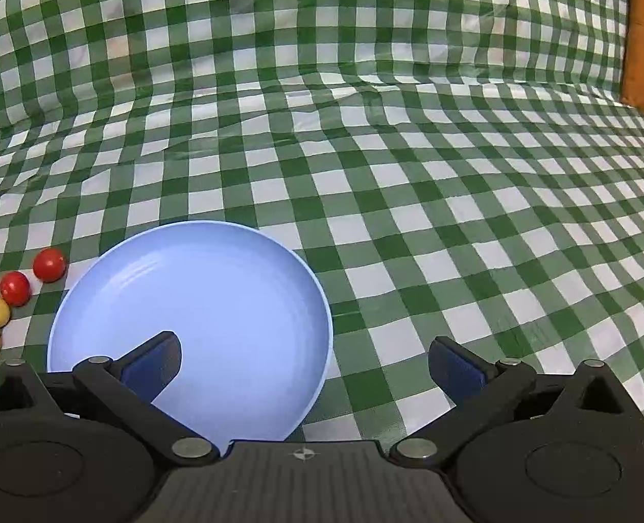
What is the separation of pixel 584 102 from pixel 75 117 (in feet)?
2.917

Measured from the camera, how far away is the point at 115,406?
0.215 feet

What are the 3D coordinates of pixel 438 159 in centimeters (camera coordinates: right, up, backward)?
(13.4, 11.5, -41.0)

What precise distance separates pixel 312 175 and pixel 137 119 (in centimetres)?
26.0

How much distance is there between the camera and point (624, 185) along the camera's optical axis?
0.424 meters

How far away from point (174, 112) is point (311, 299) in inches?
13.43

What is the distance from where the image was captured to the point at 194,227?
0.972ft

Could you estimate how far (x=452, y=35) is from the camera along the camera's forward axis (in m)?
0.524

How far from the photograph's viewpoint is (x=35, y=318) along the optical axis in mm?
257

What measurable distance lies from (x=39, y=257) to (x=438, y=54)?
24.47 inches

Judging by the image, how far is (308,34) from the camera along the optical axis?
1.620 feet

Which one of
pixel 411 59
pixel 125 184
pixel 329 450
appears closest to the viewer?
pixel 329 450

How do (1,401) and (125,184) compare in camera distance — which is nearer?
(1,401)

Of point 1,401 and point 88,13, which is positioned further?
point 88,13

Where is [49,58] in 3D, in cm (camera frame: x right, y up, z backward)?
(-39.8, 29.5, -39.3)

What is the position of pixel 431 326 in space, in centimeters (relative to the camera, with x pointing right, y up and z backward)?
(8.2, -4.9, -27.6)

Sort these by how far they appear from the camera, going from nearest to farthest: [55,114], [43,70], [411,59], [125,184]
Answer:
[125,184] → [43,70] → [55,114] → [411,59]

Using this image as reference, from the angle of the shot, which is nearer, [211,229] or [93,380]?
[93,380]

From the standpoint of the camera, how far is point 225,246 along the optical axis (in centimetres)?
29.7

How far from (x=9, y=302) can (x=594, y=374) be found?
0.383 m

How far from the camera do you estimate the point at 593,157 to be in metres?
0.463

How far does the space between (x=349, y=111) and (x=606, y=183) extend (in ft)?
1.252

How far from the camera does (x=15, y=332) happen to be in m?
0.244
